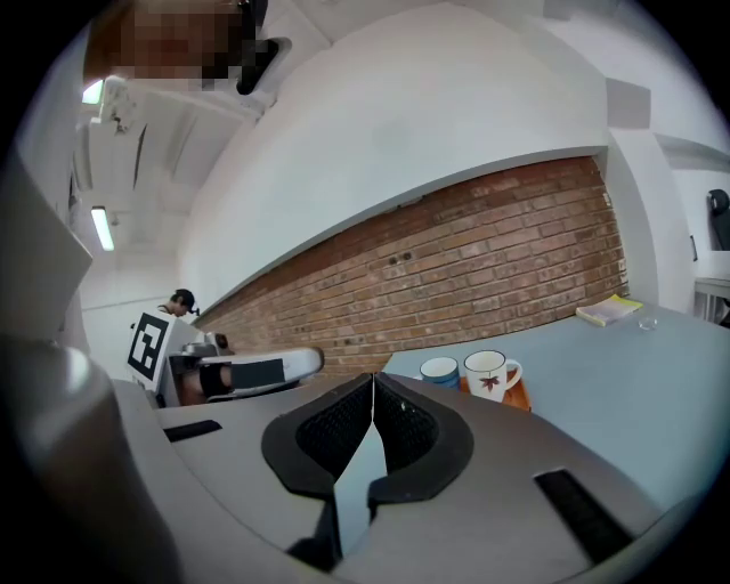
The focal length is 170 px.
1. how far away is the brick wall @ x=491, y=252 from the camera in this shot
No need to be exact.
around 61 cm
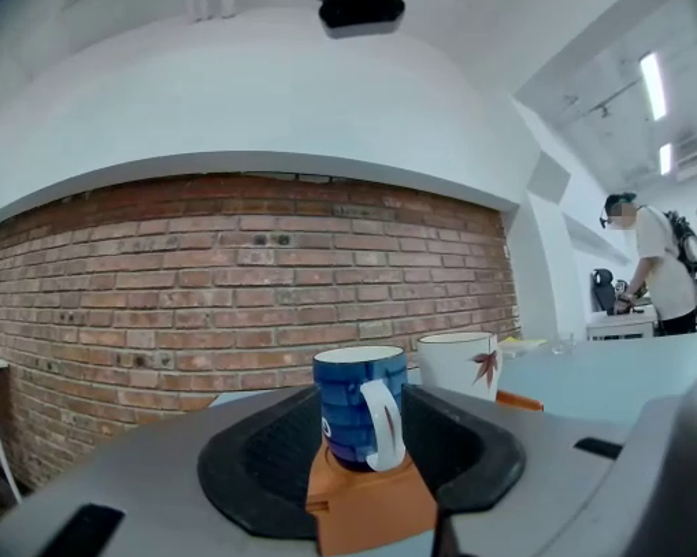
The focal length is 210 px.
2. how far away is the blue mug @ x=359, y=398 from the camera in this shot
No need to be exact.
around 12 cm
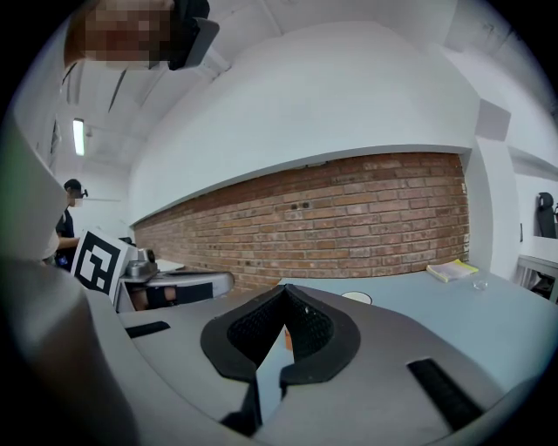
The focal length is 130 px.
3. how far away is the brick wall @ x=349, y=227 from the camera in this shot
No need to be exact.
around 67 cm
